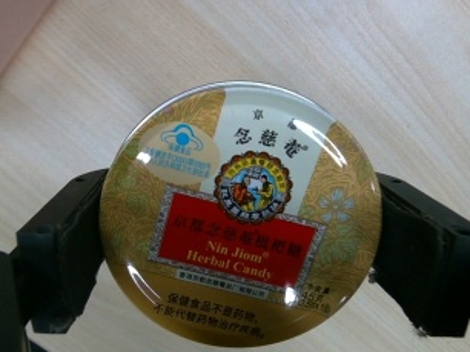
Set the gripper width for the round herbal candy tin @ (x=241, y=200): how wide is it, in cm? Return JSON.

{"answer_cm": 5.9}

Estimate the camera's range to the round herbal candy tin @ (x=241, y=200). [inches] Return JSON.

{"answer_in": 2.7}

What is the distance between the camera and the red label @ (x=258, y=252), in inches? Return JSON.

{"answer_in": 2.8}

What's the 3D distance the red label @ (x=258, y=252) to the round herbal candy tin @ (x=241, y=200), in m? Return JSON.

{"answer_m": 0.012}

